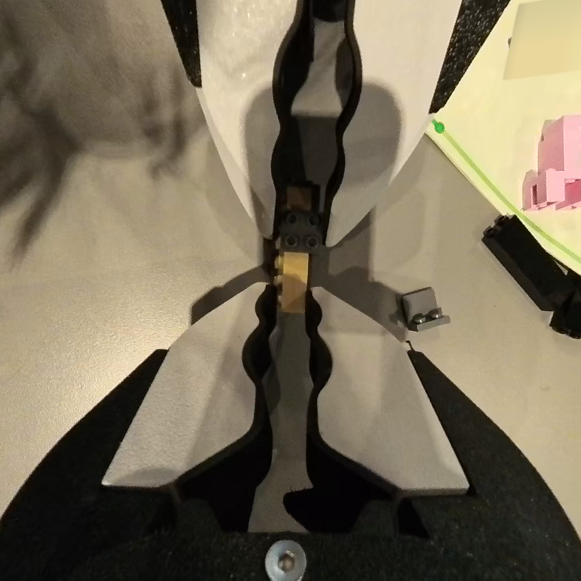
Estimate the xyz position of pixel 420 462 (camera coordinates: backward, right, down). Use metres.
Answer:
(-0.065, 0.024, 0.033)

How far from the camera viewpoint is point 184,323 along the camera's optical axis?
0.15 meters

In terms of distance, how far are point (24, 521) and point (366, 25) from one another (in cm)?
13.0

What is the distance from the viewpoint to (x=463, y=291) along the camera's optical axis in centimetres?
17.2

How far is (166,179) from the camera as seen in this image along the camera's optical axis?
15.3 cm

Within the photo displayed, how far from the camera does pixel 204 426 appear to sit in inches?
2.82

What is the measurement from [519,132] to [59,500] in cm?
21.9

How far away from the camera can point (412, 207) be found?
16.9 cm

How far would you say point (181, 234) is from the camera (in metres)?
0.15

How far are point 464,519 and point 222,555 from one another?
0.04 m

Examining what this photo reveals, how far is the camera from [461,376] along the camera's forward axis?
171 millimetres

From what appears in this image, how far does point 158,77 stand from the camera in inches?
6.02

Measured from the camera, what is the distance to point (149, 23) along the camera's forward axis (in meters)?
0.15

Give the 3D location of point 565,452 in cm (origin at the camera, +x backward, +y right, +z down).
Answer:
(-17.9, 14.3, 8.6)

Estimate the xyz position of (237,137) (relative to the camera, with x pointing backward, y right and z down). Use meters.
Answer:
(-0.116, -0.017, -0.047)
